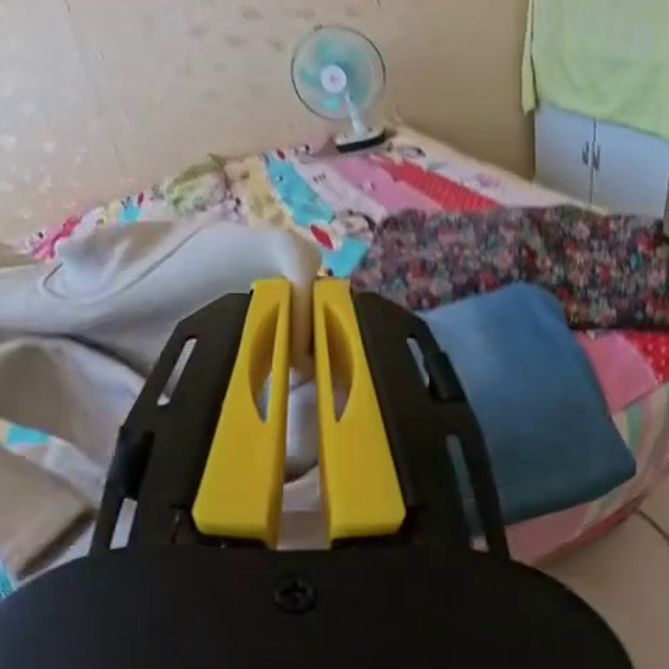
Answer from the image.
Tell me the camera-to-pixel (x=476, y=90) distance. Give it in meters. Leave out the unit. 1.77
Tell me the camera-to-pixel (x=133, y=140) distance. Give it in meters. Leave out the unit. 1.53
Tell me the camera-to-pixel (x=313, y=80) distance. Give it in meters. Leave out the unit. 1.35
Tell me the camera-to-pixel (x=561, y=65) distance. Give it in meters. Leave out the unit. 1.48
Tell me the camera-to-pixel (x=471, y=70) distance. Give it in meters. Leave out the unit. 1.70
